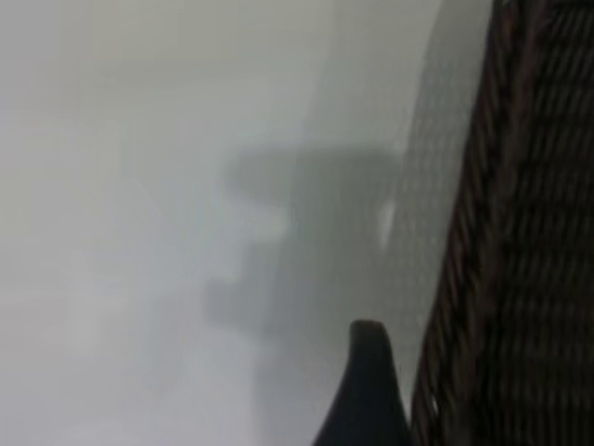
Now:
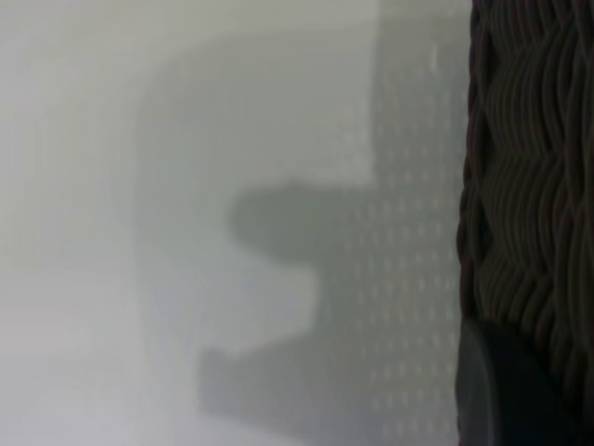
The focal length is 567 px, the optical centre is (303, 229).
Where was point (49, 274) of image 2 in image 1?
[167, 76]
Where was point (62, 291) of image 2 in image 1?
[175, 91]
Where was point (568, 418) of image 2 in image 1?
on the gripper
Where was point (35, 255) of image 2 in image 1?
[158, 60]
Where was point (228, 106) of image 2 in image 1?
out of view
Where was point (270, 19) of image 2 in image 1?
out of view
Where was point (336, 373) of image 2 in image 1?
[365, 189]
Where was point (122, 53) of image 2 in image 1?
out of view
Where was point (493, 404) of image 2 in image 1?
on the gripper
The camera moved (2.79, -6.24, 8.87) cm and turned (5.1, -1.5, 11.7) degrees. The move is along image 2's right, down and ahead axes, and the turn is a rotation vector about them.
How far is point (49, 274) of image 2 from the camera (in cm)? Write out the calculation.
Match in image 1: (167, 76)
Lens distortion: small
Without the rotation = (167, 76) rotated by (-5.1, 1.5, -11.7) degrees = (162, 158)
Shift in y = 158 - 274 = -116 px
Pixels from centre = 158 - 229 = -71 px
Depth = (focal length × move down - pixels from centre × move ahead) / shift = (567 × (-6.24) - (-71) × 8.87) / (-116) = (-3538.08 - (-629.77)) / (-116) = -2908.31 / (-116) = 25.1 cm
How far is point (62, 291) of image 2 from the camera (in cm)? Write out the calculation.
Match in image 1: (175, 91)
Lens distortion: small
Without the rotation = (175, 91) rotated by (-5.1, 1.5, -11.7) degrees = (173, 170)
Shift in y = 170 - 291 = -121 px
Pixels from centre = 170 - 229 = -59 px
Depth = (focal length × move down - pixels from centre × move ahead) / shift = (567 × (-6.24) - (-59) × 8.87) / (-121) = (-3538.08 - (-523.33)) / (-121) = -3014.75 / (-121) = 24.9 cm
